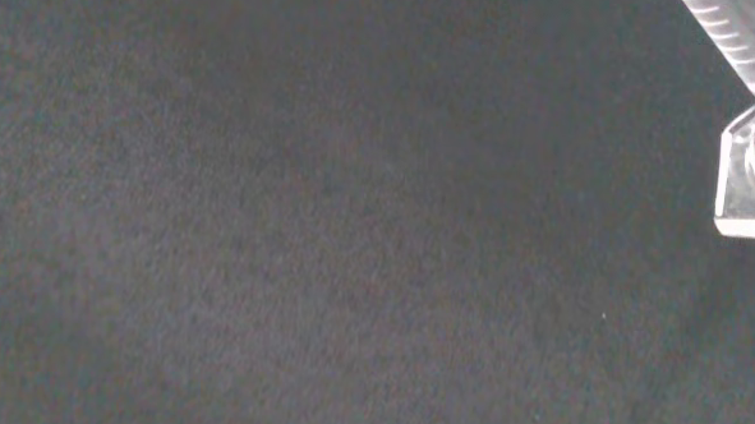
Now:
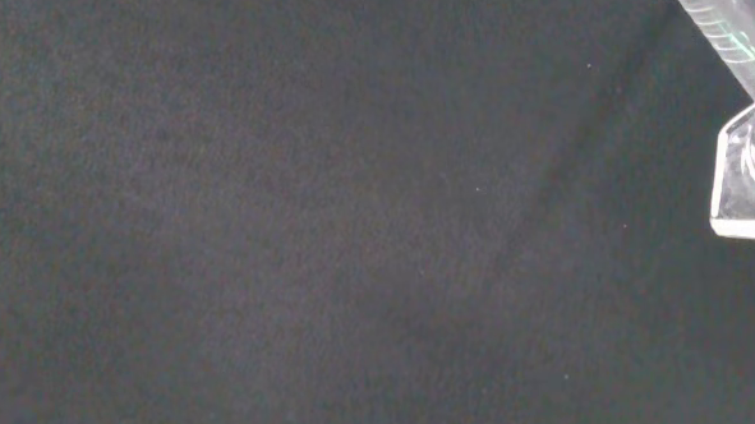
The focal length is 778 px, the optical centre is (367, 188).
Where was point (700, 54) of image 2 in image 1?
out of view
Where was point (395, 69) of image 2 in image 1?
[498, 172]
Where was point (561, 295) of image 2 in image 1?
out of view
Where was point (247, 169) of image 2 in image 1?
[328, 284]
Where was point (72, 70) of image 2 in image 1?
[148, 174]
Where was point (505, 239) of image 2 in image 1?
[642, 382]
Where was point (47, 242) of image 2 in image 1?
[113, 360]
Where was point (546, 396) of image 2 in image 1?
out of view
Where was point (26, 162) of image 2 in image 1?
[96, 272]
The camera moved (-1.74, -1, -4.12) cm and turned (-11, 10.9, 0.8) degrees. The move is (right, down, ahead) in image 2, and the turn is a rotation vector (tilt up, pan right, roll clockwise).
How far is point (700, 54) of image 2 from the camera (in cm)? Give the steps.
Match in image 1: out of view, so can't triangulate
Depth ~ 32.1 cm
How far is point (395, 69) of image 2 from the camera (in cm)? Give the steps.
Match in image 1: (498, 172)
Lens distortion: small
Without the rotation = (498, 172) rotated by (11, -10.9, -0.8) degrees = (348, 20)
Parallax in y = 20 - 69 = -49 px
Pixels from centre = 20 - 188 = -168 px
Depth = (focal length * move down - pixels from centre * move ahead) / parallax = (778 * (-1) - (-168) * (-4.12)) / (-49) = (-778 - 692.16) / (-49) = -1470.16 / (-49) = 30.0 cm
